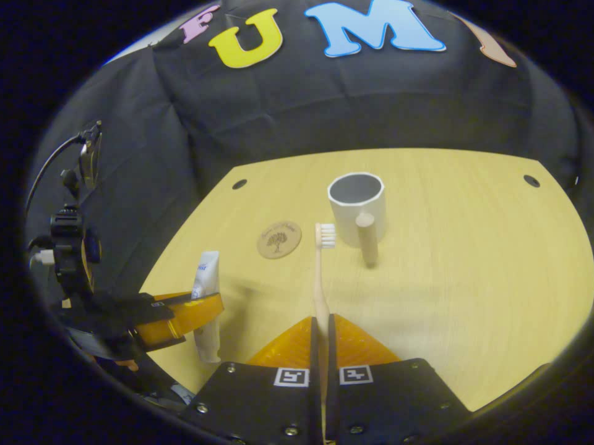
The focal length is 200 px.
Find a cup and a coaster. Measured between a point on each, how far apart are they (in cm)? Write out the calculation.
Cup: pixel (357, 207), depth ≈ 23.8 cm
Coaster: pixel (279, 239), depth ≈ 35.1 cm
Difference across the image ≈ 13.0 cm
Depth difference = 35.1 - 23.8 = 11.3 cm
Straight-line distance = √(difference across the image² + depth difference²) = √(13.0² + 11.3²) = 17.2 cm
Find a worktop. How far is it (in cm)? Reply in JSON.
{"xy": [468, 278], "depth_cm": 21.1}
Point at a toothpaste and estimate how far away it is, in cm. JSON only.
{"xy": [206, 290], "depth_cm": 18.1}
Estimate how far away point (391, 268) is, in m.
0.261
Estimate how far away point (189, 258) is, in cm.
38.3
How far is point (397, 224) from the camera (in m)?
0.316
